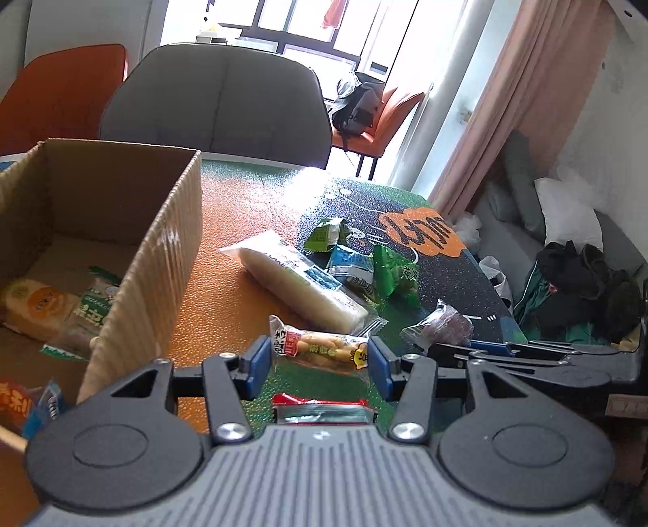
> Determine whether the grey chair near (219,101) is positioned at a distance of less than 30 cm from the camera. True or false?
false
> Need depth of the surface at (347,165) from the camera. Measure in centimeters. Roughly is fine. Tell me briefly.
Maybe 244 cm.
> In this picture, how far from the camera is the long white cake packet near (300,280)? Measure in centimeters. Roughly is fine. Tell me briefly.
Looks like 23 cm.
> Give the depth of the blue packet near (350,268) relative to the camera. Measure in centimeters. Roughly is fine. Tell me briefly.
It's 27 cm away.
